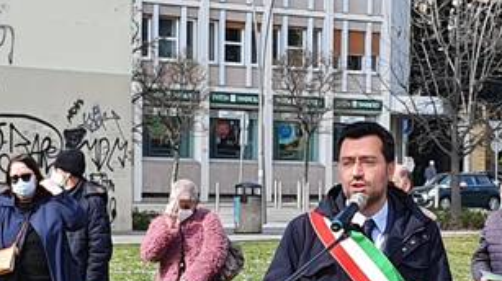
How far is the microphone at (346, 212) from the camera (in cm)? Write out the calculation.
Edge pixels: (363, 194), (334, 231)
True size across the line of sight ≈ 15.7 cm
Size in pixels = √((363 - 334)² + (231 - 194)²) = 47 px
Focal length ≈ 1700 px
Depth = focal length × true size / size in pixels = 1700 × 15.7 / 47 = 567.9 cm
